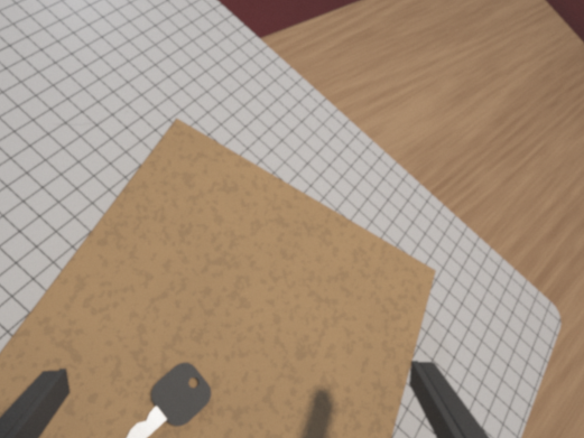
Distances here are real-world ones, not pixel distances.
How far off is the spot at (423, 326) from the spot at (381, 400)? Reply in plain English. Roughly 2.4 in.
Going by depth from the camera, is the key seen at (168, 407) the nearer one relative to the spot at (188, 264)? Yes
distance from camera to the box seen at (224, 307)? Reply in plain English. It's roughly 7.2 in from the lens.
